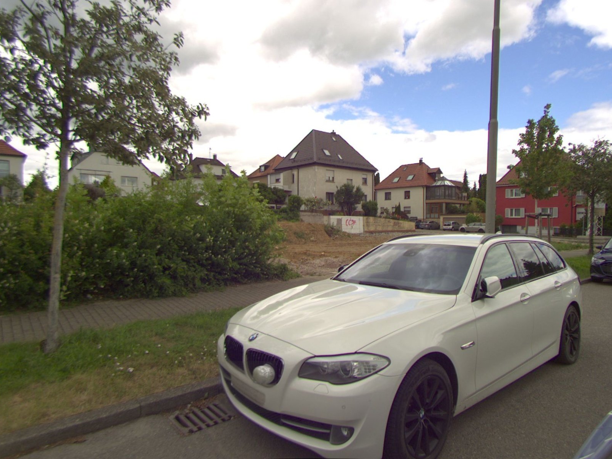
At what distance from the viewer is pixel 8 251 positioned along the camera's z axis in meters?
5.90

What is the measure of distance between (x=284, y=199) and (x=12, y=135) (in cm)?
4472

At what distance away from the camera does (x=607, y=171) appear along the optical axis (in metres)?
15.3

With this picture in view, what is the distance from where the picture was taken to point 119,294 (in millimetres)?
6988

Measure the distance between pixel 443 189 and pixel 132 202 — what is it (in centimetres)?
6904

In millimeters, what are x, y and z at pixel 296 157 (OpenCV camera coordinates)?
(-1291, -9342, 50756)

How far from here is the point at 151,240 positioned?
7.17 meters

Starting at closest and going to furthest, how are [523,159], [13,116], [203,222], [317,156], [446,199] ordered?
1. [13,116]
2. [203,222]
3. [523,159]
4. [317,156]
5. [446,199]

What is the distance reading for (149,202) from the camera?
7.43 metres

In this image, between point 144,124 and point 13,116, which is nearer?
point 144,124

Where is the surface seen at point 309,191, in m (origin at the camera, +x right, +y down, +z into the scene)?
(0.51, -4.63, 48.03)

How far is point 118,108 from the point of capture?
3.68 metres

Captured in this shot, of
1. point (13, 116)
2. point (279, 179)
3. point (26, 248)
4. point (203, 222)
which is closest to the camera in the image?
point (13, 116)

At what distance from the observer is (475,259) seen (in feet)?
11.0

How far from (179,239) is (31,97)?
4.10 metres

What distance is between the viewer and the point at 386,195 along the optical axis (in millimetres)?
75266

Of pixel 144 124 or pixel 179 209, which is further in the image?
pixel 179 209

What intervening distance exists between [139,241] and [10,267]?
191cm

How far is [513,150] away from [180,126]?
12729 mm

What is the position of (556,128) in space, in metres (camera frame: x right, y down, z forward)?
(8.18, -3.18, 12.16)

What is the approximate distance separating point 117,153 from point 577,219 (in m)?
63.6

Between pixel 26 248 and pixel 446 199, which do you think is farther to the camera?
pixel 446 199

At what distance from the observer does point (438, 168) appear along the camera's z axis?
69953 mm
